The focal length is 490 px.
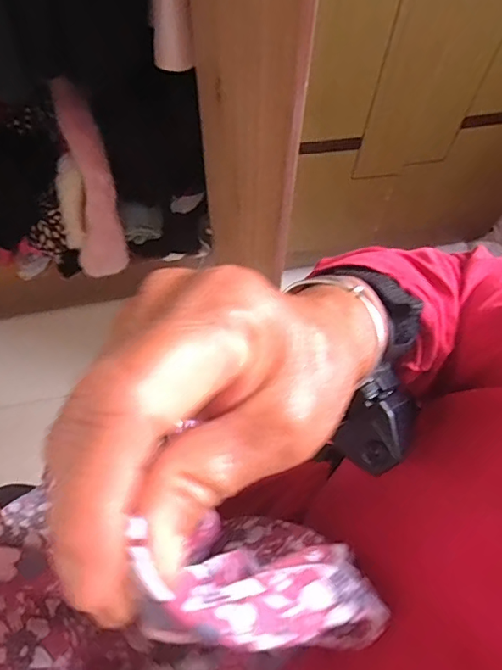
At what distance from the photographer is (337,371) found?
15.7cm

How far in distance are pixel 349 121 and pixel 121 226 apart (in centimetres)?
48.9

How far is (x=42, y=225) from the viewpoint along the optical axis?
986 millimetres

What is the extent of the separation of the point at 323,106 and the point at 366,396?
0.777 meters

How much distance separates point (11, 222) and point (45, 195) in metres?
0.137

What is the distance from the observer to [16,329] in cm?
121.1

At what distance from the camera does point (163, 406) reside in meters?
0.106

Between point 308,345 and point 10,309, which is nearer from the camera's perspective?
point 308,345

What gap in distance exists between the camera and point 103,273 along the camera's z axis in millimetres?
1085

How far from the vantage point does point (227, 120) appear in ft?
2.064

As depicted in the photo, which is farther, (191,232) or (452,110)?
(191,232)

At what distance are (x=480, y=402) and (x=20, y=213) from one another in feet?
3.523

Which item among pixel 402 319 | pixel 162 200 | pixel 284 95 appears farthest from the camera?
pixel 162 200

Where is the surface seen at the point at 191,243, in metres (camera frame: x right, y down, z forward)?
(-0.137, -0.209, 1.125)

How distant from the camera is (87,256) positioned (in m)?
1.044

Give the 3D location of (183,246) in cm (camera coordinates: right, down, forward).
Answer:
(-15.3, -20.2, 111.7)

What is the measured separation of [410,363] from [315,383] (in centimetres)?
13.5

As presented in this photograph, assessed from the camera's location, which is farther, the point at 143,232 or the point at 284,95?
the point at 143,232

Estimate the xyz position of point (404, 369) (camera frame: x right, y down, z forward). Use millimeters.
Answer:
(83, 19, 265)

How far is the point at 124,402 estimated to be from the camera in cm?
10.1

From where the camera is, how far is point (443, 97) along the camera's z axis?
818mm

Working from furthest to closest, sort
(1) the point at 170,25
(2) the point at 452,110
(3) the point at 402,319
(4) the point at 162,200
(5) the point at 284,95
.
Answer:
(4) the point at 162,200 → (2) the point at 452,110 → (1) the point at 170,25 → (5) the point at 284,95 → (3) the point at 402,319

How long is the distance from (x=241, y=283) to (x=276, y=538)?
20.3 cm
